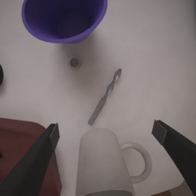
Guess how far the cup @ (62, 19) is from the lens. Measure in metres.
0.137

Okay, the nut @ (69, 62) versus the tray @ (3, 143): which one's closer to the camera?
nut

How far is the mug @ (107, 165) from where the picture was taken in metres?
0.119

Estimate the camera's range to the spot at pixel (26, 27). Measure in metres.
0.072

